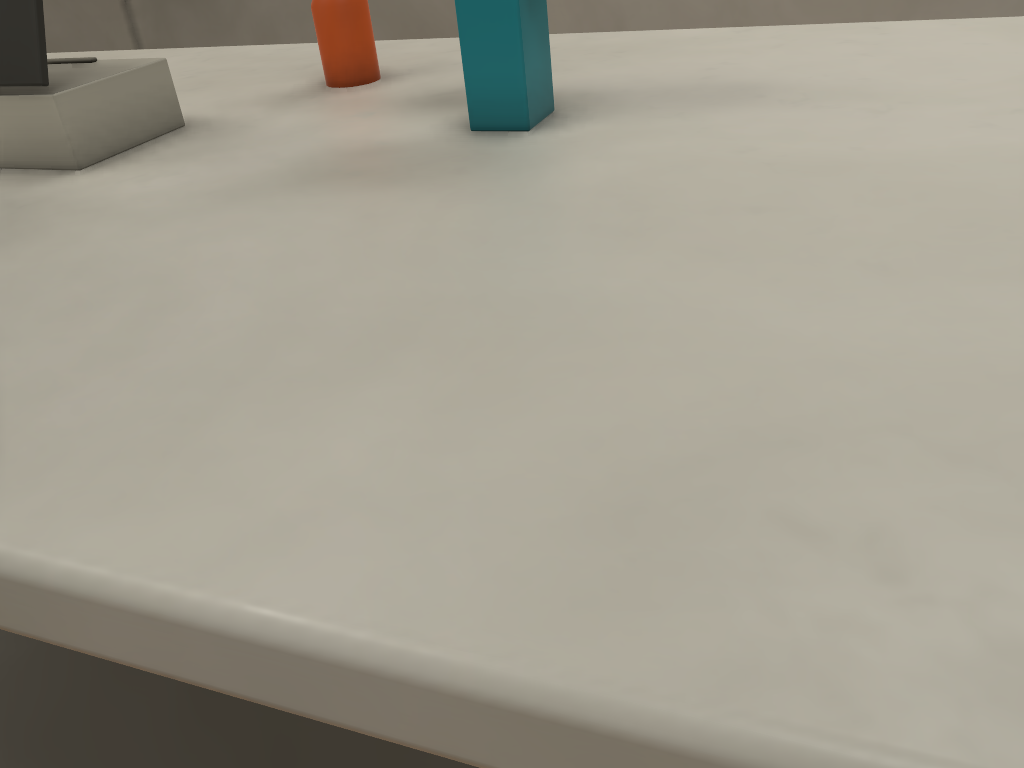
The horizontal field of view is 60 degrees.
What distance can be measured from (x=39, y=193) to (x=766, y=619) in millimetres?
632

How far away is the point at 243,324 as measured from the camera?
42.5cm

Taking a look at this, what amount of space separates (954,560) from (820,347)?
0.124m

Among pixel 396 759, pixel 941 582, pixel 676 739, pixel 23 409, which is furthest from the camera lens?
pixel 396 759

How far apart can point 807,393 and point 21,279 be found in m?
0.435

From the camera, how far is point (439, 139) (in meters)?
0.678

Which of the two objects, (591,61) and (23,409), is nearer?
(23,409)

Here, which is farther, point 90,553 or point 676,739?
point 90,553

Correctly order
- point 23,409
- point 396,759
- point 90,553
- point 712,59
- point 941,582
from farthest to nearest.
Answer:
1. point 396,759
2. point 712,59
3. point 23,409
4. point 90,553
5. point 941,582

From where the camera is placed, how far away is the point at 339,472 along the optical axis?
311 millimetres

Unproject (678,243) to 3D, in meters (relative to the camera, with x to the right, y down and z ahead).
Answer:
(0.086, -0.073, 0.457)

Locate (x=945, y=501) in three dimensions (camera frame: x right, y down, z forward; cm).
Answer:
(13.1, 3.5, 26.7)

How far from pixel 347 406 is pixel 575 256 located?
0.534ft

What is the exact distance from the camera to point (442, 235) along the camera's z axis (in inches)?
19.73

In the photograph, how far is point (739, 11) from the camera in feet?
10.956

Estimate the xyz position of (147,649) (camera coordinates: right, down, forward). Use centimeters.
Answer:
(-11.7, 8.5, 28.3)

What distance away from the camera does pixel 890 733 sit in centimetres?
20.1

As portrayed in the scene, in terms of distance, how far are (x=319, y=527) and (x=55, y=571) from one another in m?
0.086

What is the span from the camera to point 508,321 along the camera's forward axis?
1.311 feet

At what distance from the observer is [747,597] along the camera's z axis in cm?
24.1

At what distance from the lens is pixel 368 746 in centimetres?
93.6

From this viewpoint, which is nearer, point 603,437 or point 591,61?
point 603,437

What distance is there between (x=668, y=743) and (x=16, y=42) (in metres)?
0.705
